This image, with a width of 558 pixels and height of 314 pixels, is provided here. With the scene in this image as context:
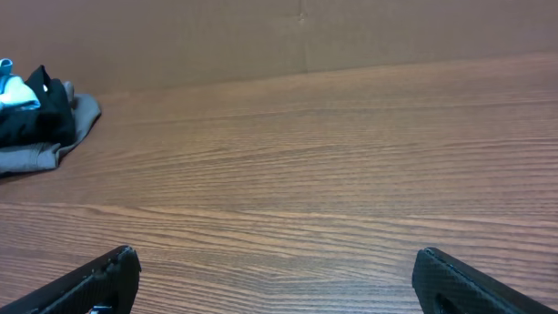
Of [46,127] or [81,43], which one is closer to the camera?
[46,127]

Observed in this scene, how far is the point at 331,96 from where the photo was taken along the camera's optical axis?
51.7 cm

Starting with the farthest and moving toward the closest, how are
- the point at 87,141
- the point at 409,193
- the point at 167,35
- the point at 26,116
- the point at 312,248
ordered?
the point at 167,35 → the point at 87,141 → the point at 26,116 → the point at 409,193 → the point at 312,248

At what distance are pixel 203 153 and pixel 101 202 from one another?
15.2 centimetres

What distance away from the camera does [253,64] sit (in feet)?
2.045

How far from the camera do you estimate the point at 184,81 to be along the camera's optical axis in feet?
2.226

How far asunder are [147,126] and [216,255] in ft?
1.165

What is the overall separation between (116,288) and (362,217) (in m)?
0.256

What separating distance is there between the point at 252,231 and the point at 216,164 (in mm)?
141

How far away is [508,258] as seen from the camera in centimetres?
24.2

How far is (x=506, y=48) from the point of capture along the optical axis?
51.9 cm

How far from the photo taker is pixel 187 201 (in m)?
0.367

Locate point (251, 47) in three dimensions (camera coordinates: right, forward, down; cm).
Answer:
(-5.6, 60.1, -22.4)

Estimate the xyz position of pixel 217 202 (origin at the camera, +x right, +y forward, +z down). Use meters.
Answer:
(-0.075, 0.356, 0.055)

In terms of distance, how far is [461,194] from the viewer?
30.1cm

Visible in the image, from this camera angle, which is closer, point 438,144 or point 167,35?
point 438,144

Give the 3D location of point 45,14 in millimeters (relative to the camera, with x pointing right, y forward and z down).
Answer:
(-512, 634, -314)

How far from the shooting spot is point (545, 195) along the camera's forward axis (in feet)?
0.926

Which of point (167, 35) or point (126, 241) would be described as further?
point (167, 35)

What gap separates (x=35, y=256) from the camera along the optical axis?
0.338 metres

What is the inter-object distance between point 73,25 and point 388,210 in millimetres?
746

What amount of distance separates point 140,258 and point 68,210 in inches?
6.56

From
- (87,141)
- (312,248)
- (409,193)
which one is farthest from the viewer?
(87,141)
